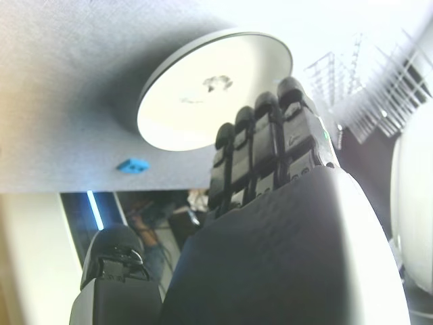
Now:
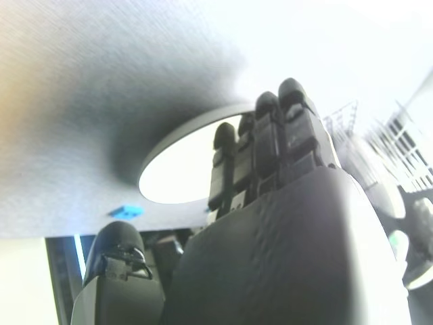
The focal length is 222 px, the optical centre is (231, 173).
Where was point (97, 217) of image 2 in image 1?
[106, 171]
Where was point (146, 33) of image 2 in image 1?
out of view
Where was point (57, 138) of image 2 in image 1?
[49, 73]
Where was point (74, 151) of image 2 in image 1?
[69, 90]
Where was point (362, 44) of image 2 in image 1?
out of view
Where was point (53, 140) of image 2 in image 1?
[46, 76]
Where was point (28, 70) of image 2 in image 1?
out of view
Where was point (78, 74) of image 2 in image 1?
out of view
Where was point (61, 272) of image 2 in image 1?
[82, 233]
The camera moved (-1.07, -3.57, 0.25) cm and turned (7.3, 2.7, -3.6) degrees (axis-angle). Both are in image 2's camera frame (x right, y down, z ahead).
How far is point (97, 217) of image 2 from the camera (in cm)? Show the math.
In image 1: (106, 171)
Lens distortion: small
Without the rotation = (106, 171) rotated by (-7.3, -2.7, 3.6) degrees = (91, 191)
Parallax in y = 191 - 217 = -26 px
Pixels from centre = 191 - 173 = 18 px
Depth = (focal length * move down - pixels from centre * move ahead) / parallax = (222 * (-3.57) - 18 * 0.25) / (-26) = (-792.54 - 4.5) / (-26) = -797.04 / (-26) = 30.7 cm
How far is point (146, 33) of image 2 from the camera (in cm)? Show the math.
In image 1: out of view, so can't triangulate
Estimated depth ≈ 12.3 cm
